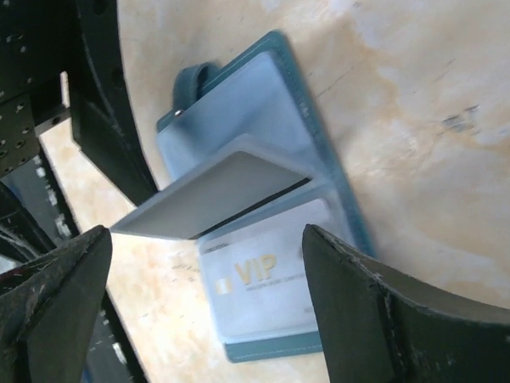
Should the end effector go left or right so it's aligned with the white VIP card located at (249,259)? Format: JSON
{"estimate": "right"}
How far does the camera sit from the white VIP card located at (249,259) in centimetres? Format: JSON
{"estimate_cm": 19.4}
